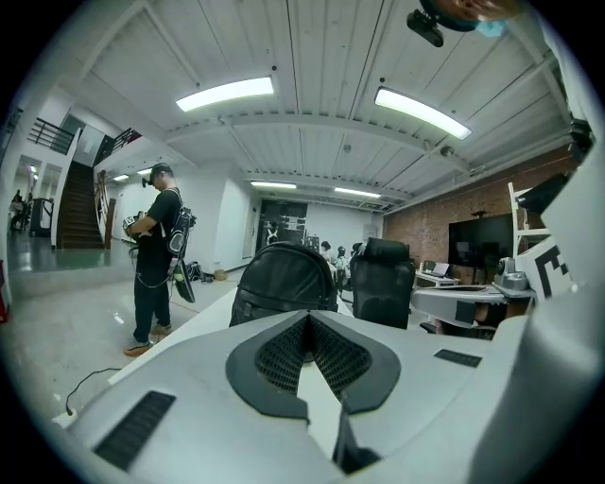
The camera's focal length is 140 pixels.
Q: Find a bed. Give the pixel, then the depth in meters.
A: I can't see the bed here.
Q: Would you say pixel [235, 200] or the backpack at [283, 283] is farther from the camera?
A: That would be pixel [235, 200].
Q: distance from camera to pixel [323, 285]? Give it in meters.
A: Maybe 0.38 m.
